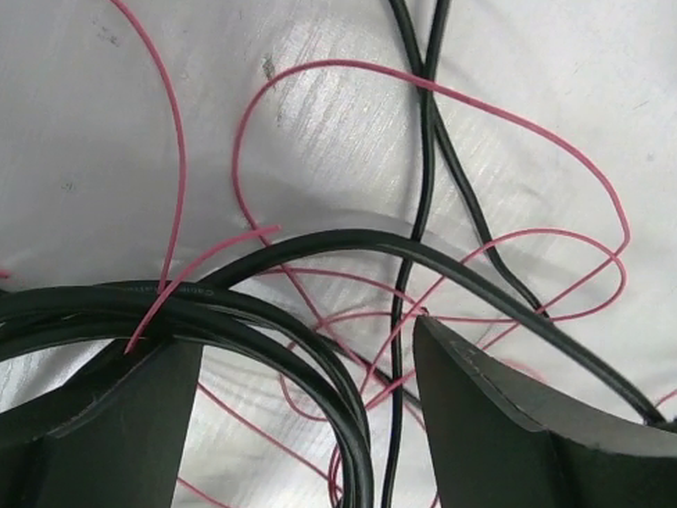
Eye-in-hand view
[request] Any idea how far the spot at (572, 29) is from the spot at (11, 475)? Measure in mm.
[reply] 154mm
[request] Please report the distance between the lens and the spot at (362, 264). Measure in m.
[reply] 0.159m
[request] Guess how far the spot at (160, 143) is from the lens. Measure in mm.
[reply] 119mm
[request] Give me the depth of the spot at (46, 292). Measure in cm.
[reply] 11.4cm
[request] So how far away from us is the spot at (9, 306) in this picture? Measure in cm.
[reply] 11.1cm
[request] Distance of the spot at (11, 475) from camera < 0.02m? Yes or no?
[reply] no
